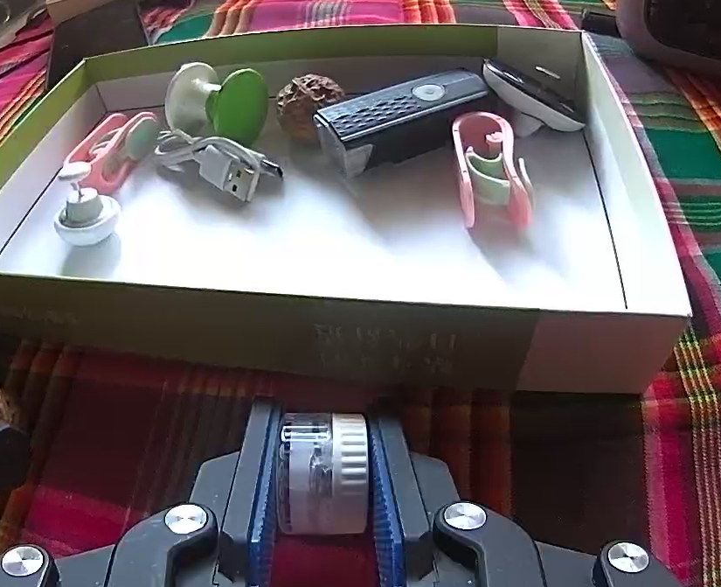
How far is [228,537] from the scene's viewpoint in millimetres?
75

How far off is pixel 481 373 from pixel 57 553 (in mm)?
123

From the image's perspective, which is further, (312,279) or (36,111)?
(36,111)

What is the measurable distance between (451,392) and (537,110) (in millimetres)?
112

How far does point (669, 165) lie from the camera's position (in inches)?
7.52

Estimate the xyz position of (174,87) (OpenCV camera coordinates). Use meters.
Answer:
(-0.076, -0.085, 0.201)

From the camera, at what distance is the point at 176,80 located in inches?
7.91

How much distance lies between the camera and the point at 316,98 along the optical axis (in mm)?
197

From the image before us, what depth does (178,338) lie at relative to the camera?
14.1 centimetres

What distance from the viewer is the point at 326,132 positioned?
0.184 metres

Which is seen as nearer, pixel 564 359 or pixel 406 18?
pixel 564 359

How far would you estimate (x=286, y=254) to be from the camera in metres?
0.176

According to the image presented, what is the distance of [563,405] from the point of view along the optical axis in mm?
133

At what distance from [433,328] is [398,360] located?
0.054 feet

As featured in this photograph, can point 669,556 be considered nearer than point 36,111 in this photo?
Yes

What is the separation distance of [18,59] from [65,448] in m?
0.391

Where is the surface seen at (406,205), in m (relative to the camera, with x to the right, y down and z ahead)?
(0.016, -0.030, 0.185)

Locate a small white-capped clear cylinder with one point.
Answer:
(323, 471)

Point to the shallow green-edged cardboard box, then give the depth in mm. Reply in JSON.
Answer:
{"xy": [304, 318], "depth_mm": 125}
